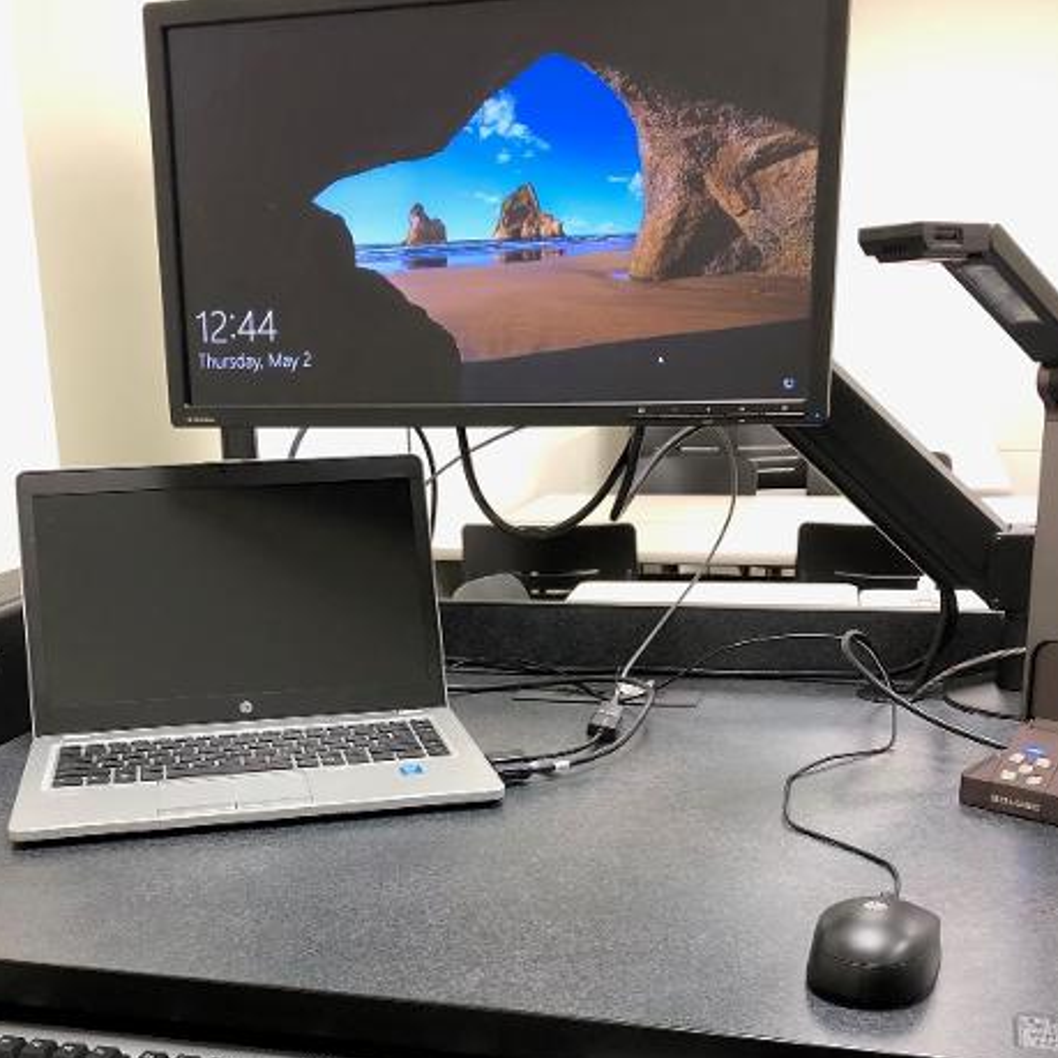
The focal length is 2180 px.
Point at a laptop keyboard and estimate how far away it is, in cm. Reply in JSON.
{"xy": [245, 750], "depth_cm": 157.2}
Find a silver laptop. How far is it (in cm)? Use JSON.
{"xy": [231, 648], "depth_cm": 164.2}
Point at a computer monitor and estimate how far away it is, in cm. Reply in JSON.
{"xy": [505, 197], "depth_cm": 155.0}
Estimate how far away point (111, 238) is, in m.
2.039
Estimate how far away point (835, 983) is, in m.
1.215
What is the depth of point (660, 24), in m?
1.481
